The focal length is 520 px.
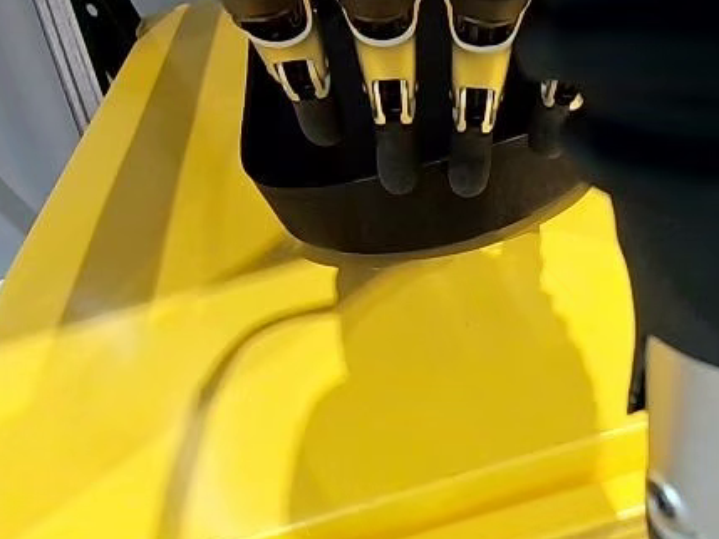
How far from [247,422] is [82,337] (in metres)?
0.087

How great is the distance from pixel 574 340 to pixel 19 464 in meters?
0.180

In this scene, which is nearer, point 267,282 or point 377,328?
point 377,328

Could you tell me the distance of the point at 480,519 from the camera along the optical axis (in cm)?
13.5

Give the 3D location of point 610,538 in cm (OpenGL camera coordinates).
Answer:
(6.6, -7.1, -13.1)

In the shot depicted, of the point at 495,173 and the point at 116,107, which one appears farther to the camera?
the point at 116,107

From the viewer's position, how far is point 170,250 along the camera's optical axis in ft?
0.789

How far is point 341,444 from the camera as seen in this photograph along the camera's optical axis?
6.14 inches

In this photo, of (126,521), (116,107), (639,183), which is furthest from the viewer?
(116,107)

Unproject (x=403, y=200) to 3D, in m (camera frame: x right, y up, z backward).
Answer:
(0.015, 0.023, -0.173)

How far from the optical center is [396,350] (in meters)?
0.172

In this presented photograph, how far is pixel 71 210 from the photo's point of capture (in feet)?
0.917

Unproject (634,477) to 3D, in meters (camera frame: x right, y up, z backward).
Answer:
(0.072, -0.055, -0.130)

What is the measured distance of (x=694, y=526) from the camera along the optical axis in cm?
6.9

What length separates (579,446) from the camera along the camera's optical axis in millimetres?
133

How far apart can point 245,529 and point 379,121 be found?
0.118 m

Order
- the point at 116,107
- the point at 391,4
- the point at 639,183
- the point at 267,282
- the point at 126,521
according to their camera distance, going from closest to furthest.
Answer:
the point at 639,183
the point at 391,4
the point at 126,521
the point at 267,282
the point at 116,107

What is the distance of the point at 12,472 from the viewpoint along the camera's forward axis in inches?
7.16

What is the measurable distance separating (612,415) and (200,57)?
344mm

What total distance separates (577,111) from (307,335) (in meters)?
0.139

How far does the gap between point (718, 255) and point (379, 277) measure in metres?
0.147

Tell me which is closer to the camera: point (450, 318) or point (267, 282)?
point (450, 318)

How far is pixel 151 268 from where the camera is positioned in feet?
0.770
